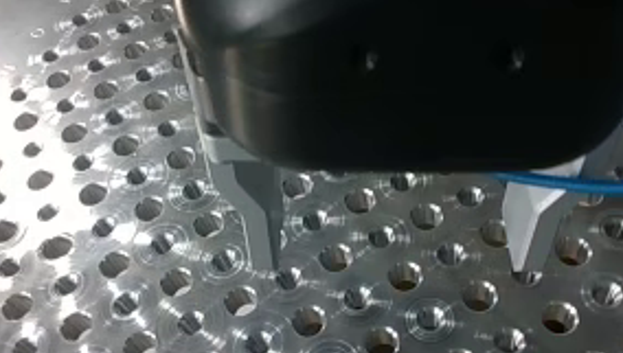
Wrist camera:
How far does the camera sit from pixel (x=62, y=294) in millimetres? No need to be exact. 190
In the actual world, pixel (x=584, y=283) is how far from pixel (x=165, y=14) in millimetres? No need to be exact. 180
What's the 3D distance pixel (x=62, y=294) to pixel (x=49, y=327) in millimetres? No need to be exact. 10
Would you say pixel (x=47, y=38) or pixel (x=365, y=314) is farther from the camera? pixel (x=47, y=38)
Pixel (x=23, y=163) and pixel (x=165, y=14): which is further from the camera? pixel (x=165, y=14)
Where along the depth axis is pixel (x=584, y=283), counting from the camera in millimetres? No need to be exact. 167
